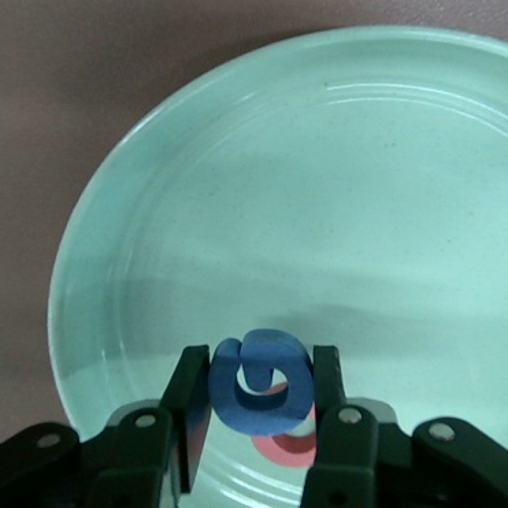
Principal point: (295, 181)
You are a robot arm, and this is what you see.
**Could you estimate the x, y, z coordinates of the blue foam round letter relative to the camera? I'd like them in inches, and the axes are x right, y down, z forward.**
(-0.3, 1.8, 5.6)

